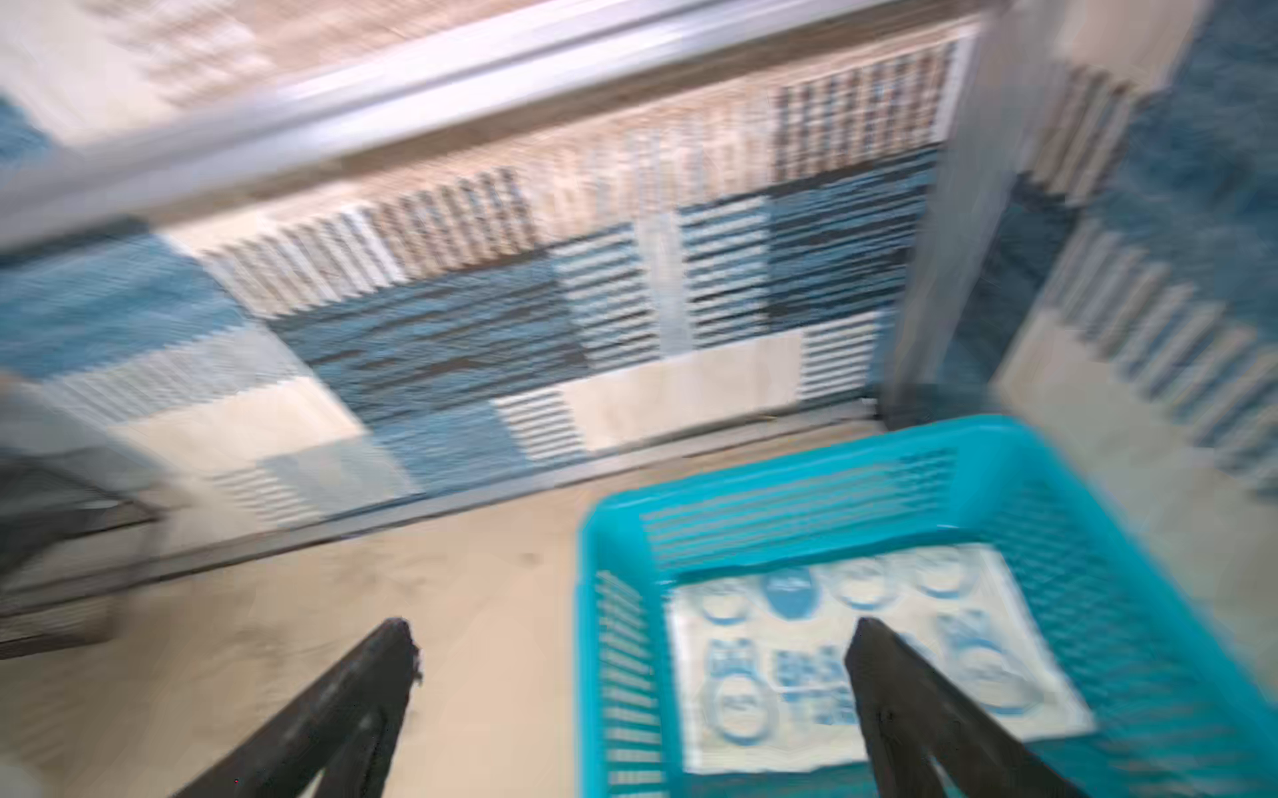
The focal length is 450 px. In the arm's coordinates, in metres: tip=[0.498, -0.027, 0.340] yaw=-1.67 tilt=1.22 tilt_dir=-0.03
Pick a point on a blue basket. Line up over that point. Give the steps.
Blue basket: pixel (969, 480)
Spot straight below the gripper: (716, 776)
Error right in the picture ≈ 0.230 m
Error up in the picture ≈ 0.168 m
Picture right, in the arm's axes = (cos(yaw), sin(yaw)) = (cos(-1.67), sin(-1.67)) = (-0.099, -0.995)
Picture up, in the arm's axes = (-sin(yaw), cos(yaw)) = (0.995, -0.099)
Move = error right × picture right + error up × picture up = 0.230 × (-0.099, -0.995) + 0.168 × (0.995, -0.099) = (0.144, -0.245) m
Target = tip + move = (0.498, -0.027) + (0.144, -0.245) = (0.642, -0.272) m
Distance to move = √(0.144² + (-0.245)²) = 0.284 m
Lined up to begin with (within 0.02 m)? 0.284 ≥ 0.02, so no
